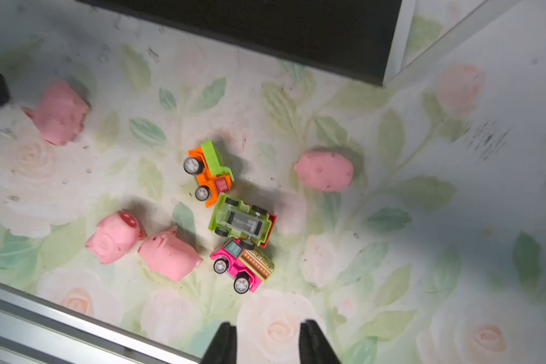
The shelf-side pig — real length? Round it.

5 cm

I'm about to grab the shelf-side pig. How wide is it? Round it.

3 cm

camera to the shelf-side pig distance pls
Round it.

21 cm

